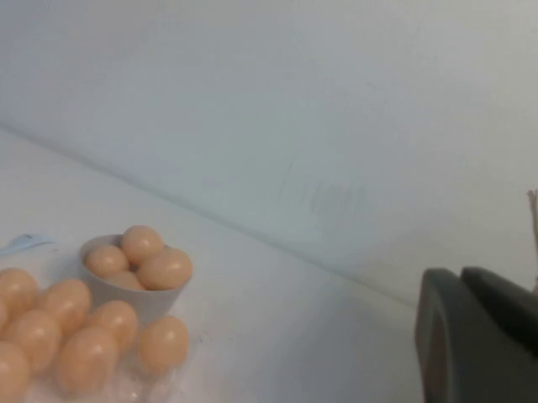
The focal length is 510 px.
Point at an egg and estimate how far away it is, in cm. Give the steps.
Position in the image: (34, 331)
Edges: (19, 317), (53, 358)
Span in the image = √((53 − 19)² + (358 − 317)²) = 53 px
True span ≈ 4.0 cm
Distance from the camera = focal length × true span ÷ span in the image = 510 × 4.0 ÷ 53 = 38.5 cm
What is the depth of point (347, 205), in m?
0.740
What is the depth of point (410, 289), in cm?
74.2
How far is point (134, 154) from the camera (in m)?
0.853
